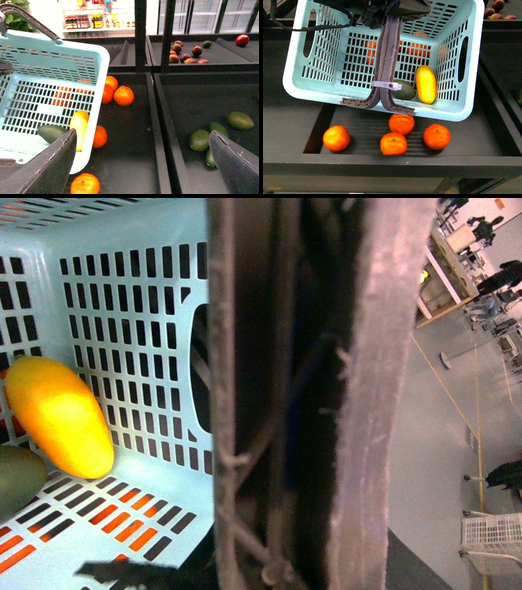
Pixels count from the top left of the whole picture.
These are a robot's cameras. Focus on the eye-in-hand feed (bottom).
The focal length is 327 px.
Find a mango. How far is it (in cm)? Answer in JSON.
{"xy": [59, 414], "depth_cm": 26.0}
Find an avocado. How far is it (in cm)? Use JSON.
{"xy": [18, 476], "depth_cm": 25.1}
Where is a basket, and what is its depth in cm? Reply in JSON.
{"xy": [121, 304], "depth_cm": 26.1}
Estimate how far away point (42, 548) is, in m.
0.24
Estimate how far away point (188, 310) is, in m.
0.24
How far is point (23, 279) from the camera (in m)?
0.27
